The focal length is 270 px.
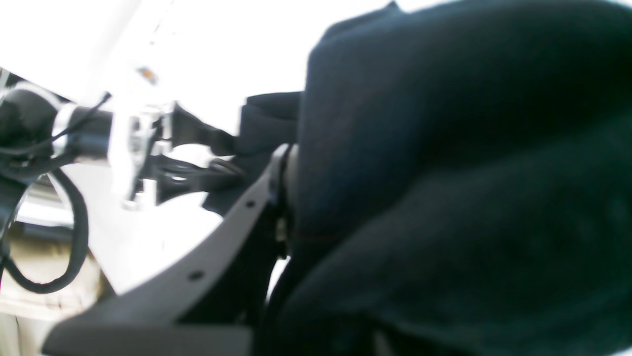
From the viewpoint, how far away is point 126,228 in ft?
1.397

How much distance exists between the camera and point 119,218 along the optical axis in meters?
0.436

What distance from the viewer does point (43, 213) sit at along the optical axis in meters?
0.774

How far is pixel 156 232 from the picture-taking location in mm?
396

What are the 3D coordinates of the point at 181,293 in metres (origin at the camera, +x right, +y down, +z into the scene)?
(-0.025, 0.021, 0.049)

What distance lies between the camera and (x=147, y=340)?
0.036m

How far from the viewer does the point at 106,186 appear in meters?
0.462

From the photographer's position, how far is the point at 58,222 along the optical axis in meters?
0.802

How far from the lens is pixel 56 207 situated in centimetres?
78.7

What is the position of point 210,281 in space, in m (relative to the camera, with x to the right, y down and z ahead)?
(-0.021, 0.020, 0.052)

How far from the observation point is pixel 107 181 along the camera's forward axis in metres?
0.462
